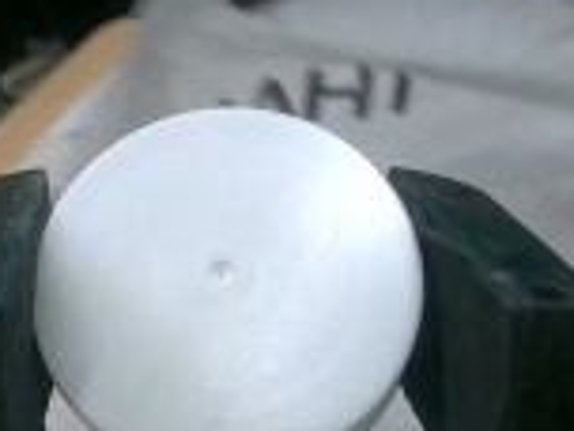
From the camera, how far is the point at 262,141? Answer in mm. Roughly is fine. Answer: approximately 103mm
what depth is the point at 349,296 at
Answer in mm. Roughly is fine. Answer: approximately 95mm
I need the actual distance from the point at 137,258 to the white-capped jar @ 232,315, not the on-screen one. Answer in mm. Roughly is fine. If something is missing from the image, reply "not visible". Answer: approximately 13mm
